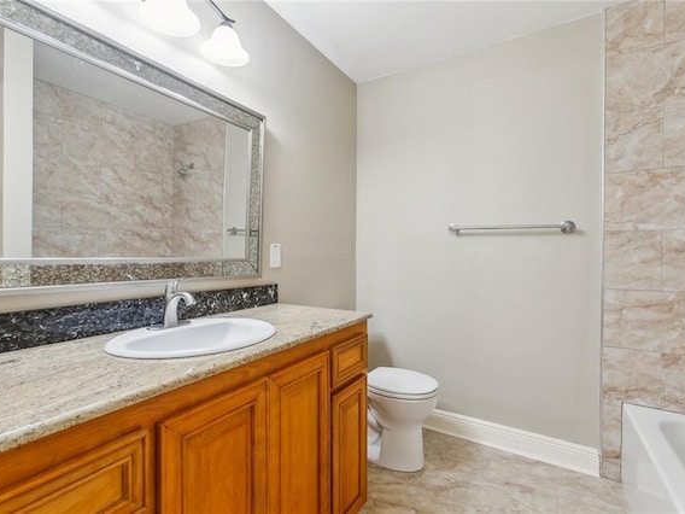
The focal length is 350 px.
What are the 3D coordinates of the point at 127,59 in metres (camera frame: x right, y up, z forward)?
(-0.73, 0.67, 1.15)

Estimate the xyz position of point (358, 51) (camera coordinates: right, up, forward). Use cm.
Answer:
(10, 126, 214)

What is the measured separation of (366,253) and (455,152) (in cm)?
88

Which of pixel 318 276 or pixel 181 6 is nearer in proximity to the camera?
pixel 181 6

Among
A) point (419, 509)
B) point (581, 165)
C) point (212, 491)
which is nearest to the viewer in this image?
point (212, 491)

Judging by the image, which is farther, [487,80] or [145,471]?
[487,80]

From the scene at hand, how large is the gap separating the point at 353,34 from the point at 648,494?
2.44m

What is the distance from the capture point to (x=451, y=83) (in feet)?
7.24

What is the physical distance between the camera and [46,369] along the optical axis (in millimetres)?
739

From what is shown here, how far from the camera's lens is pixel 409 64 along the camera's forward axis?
7.51 feet

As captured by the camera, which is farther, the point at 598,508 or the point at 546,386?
the point at 546,386

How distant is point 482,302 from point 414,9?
64.4 inches

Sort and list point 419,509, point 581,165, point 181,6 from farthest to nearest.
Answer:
point 581,165, point 419,509, point 181,6

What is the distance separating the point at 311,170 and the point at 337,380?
4.11ft

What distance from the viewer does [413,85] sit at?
233 centimetres

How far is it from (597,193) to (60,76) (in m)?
2.31

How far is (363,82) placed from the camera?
2.51m

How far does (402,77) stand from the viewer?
237cm

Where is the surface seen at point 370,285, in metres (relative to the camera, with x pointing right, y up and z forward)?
(0.20, -0.20, 2.49)

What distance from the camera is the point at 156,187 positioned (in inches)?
50.0

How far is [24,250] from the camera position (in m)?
0.92

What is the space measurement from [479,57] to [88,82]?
80.3 inches

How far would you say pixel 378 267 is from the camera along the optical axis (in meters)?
2.46
